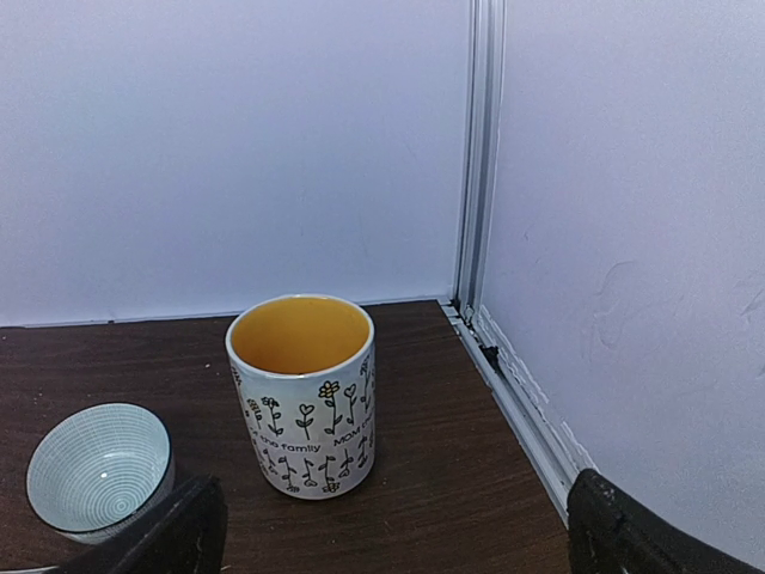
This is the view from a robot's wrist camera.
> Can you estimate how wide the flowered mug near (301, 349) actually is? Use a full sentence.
Edge to edge, the flowered mug near (301, 349) spans 0.079 m.
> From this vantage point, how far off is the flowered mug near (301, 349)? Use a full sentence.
The flowered mug near (301, 349) sits 0.276 m from the camera.
